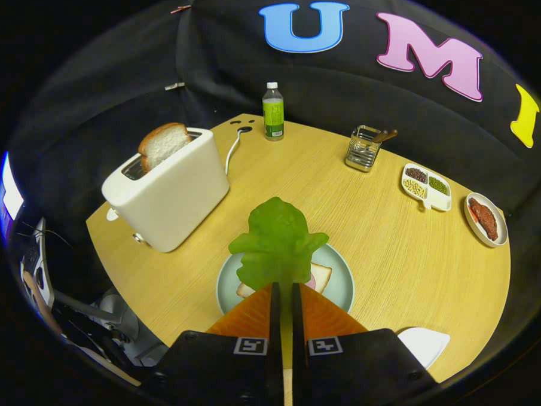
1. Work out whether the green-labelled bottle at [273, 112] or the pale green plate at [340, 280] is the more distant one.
the green-labelled bottle
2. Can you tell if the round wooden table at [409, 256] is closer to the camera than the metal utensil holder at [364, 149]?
yes
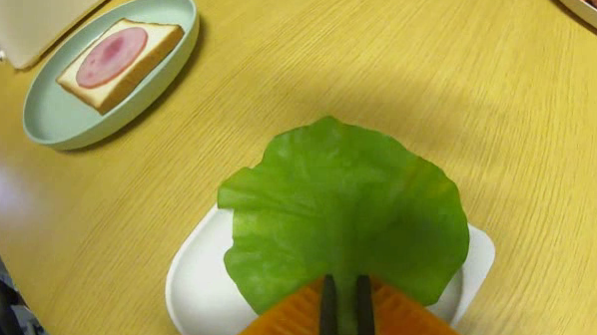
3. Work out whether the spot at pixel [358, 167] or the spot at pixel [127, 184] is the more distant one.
the spot at pixel [127, 184]
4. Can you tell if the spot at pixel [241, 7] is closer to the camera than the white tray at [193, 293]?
no
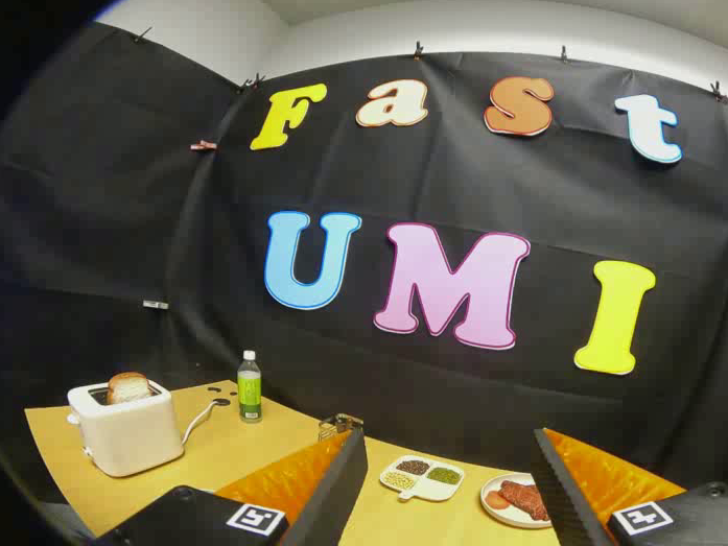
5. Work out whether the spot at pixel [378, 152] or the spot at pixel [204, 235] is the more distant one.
the spot at pixel [204, 235]
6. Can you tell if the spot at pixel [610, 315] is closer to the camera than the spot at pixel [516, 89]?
yes
